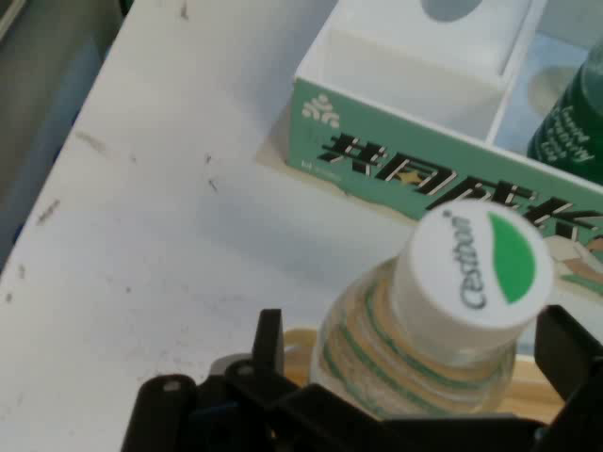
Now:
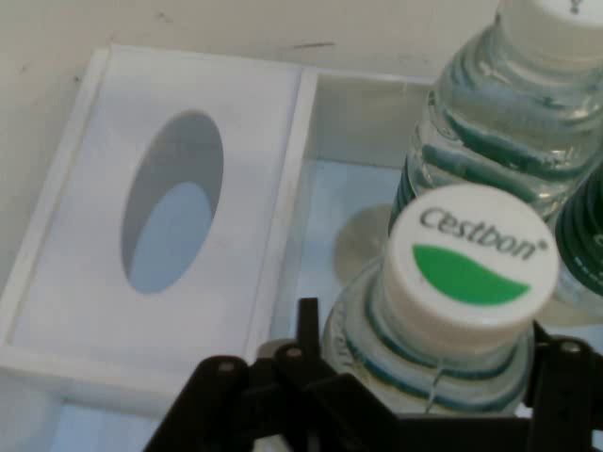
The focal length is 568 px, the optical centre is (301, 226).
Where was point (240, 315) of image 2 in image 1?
[503, 47]
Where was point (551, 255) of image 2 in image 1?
out of view
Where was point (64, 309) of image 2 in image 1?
[381, 15]
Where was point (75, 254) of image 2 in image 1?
out of view
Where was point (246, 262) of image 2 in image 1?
[509, 21]
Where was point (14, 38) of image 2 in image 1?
out of view
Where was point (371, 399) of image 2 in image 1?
on the gripper
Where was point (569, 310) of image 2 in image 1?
out of view
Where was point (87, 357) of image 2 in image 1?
[396, 43]
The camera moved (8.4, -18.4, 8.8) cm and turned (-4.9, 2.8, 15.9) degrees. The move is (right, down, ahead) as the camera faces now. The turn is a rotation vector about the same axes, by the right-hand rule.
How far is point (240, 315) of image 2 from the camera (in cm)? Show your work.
Same point in image 1: (503, 47)
Lens distortion: small
Without the rotation = (503, 47) rotated by (4.9, -2.8, -15.9) degrees = (415, -51)
Disparity in y = -51 - 315 = -366 px
Pixels from centre = -51 - 226 = -277 px
Depth = (focal length * move down - pixels from centre * move ahead) / disparity = (568 * (-18.4) - (-277) * 8.8) / (-366) = (-10451.2 - (-2437.6)) / (-366) = -8013.6 / (-366) = 21.9 cm
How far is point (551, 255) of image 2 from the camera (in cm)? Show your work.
Same point in image 1: out of view, so can't triangulate
Depth: about 11.5 cm
